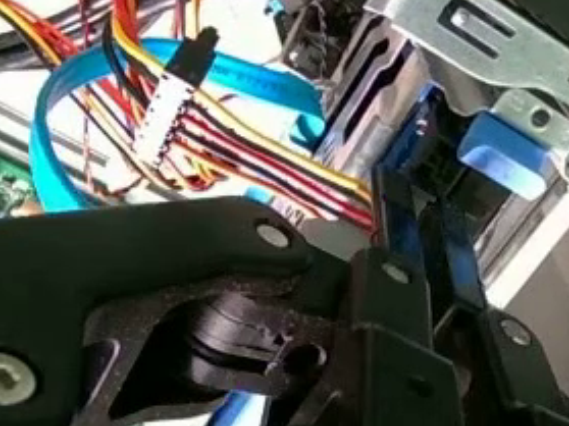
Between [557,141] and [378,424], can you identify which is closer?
[378,424]

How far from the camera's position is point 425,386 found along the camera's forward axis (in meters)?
0.09

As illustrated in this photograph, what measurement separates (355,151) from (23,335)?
106 millimetres

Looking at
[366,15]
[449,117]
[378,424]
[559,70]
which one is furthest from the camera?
[366,15]

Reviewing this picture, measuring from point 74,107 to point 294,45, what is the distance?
0.298 feet

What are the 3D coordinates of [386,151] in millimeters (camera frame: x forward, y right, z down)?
(165, 21, -12)

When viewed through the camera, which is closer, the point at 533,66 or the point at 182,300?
the point at 182,300

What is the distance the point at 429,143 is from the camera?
157mm

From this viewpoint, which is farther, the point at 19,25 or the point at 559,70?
the point at 19,25

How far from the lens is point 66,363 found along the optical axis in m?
0.08

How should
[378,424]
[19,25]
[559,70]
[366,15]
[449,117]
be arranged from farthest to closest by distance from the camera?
1. [366,15]
2. [19,25]
3. [449,117]
4. [559,70]
5. [378,424]

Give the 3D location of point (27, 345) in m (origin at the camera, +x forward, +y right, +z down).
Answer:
(0.076, -0.024, 0.012)

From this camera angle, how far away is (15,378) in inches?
2.87

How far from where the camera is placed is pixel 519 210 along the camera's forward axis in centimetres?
16.1

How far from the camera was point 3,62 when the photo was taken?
0.25 meters

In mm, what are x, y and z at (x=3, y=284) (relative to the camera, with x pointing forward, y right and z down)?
(82, -28, 7)

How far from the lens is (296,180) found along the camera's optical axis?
0.534ft

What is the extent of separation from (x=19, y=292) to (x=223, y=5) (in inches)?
9.00

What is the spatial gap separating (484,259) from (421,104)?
35mm

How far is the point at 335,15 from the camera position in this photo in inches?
10.25

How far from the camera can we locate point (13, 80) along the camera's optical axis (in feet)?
1.01
